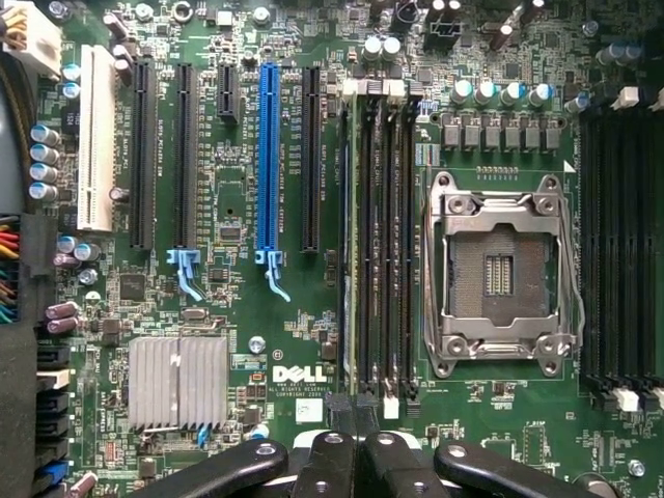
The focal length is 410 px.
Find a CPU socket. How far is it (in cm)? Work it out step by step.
Location: (501, 289)
Opposite edges: (499, 192), (501, 359)
Apparent size = sqrt((501 - 499)^2 + (359 - 192)^2) = 167 px
Physical size ≈ 8.3 cm
Distance from the camera = focal length * physical size / apparent size = 410 * 8.3 / 167 = 20.4 cm
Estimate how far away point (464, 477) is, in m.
0.08
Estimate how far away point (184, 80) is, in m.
0.19
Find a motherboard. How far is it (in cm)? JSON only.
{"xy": [367, 201], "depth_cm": 20.4}
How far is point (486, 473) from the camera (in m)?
0.08
